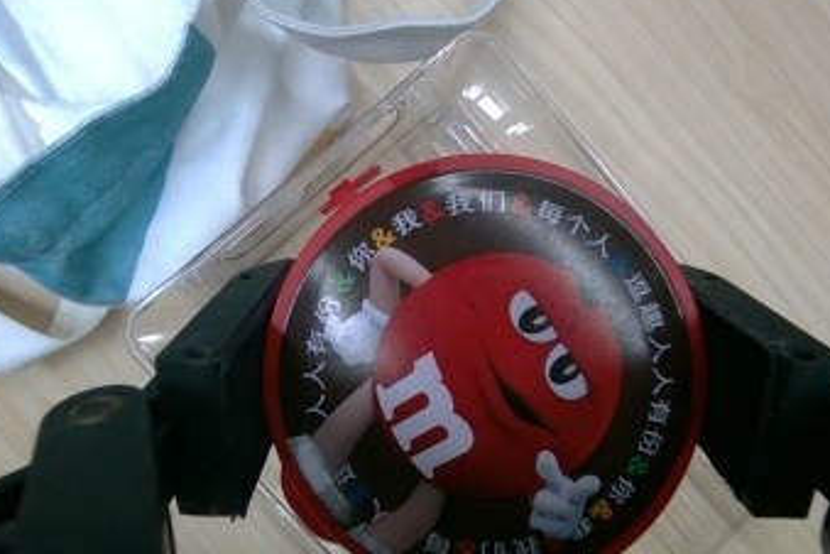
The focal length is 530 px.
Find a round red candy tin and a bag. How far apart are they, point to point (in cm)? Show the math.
Round red candy tin: at (486, 344), depth ~ 7.5 cm
Bag: at (37, 192), depth ~ 14.6 cm
Offset across the image ~ 11.9 cm
Depth offset = 14.6 - 7.5 = 7.1 cm
Distance = sqrt(offset across the image**2 + depth offset**2) = sqrt(11.9**2 + 7.1**2) = 13.9 cm
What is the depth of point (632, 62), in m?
0.266
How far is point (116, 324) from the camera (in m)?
0.240
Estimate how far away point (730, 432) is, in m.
0.074
